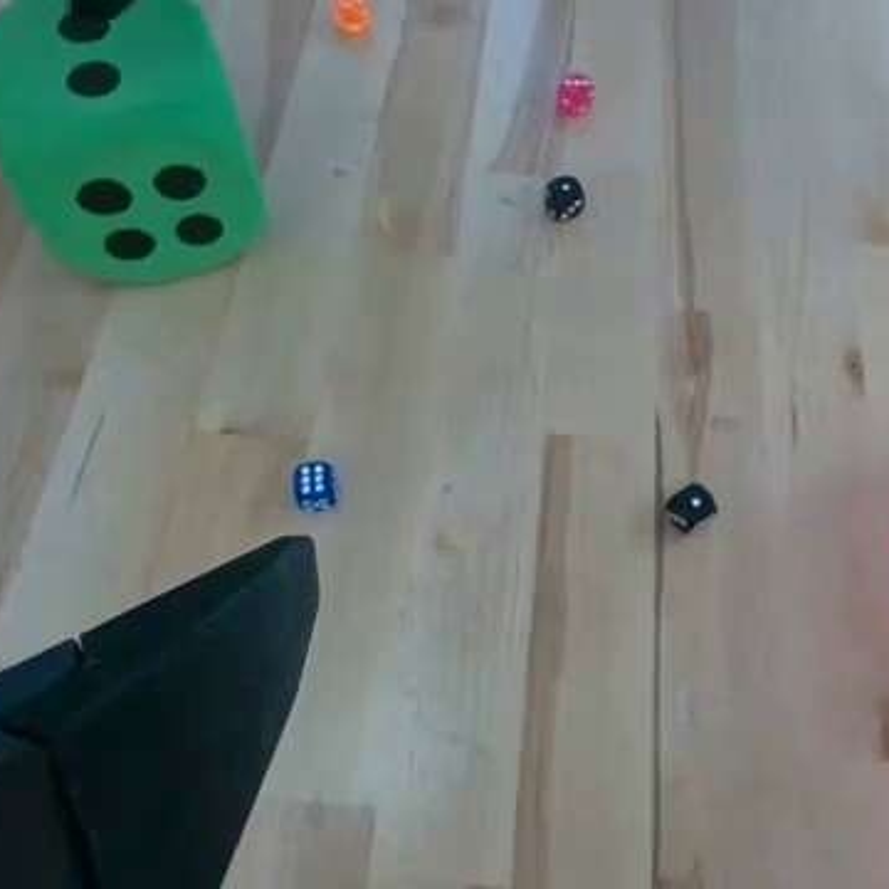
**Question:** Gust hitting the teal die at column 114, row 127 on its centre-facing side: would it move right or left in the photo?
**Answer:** left

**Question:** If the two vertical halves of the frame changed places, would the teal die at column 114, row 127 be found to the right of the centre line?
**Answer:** yes

